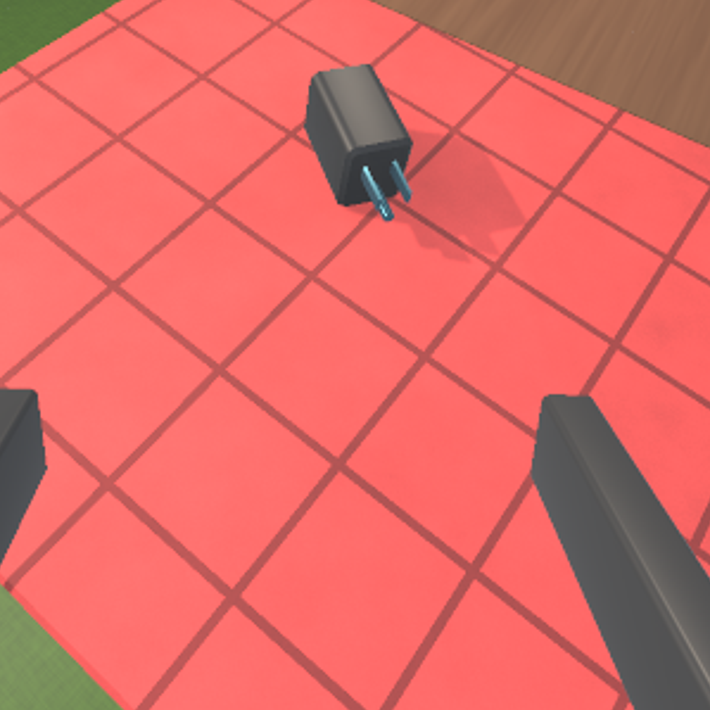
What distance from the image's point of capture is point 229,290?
0.29m

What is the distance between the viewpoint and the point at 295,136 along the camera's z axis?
0.33 m

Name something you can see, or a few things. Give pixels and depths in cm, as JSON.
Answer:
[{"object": "charger", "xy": [357, 136], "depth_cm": 28.8}]

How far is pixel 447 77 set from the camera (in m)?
0.36

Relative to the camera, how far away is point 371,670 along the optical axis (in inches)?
9.42

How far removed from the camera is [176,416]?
0.27 meters
